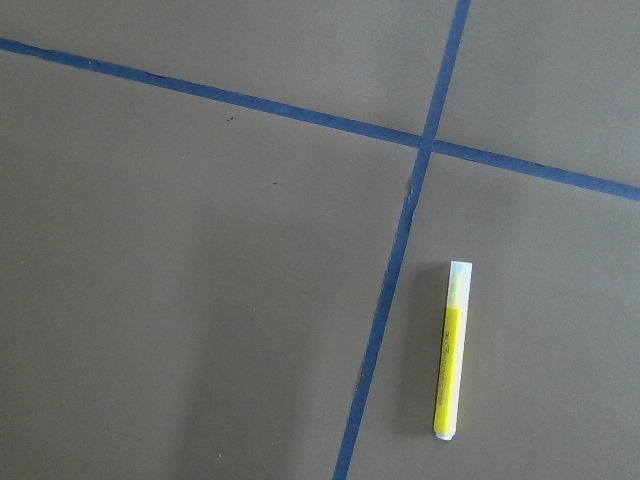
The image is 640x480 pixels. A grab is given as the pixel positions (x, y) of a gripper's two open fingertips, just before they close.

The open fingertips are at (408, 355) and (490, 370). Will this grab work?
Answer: Yes

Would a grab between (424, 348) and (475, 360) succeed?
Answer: Yes

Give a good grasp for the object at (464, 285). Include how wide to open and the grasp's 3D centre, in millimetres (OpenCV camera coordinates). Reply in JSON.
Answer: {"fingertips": [[426, 344], [476, 351]], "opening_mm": 38, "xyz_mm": [100, 85, 357]}

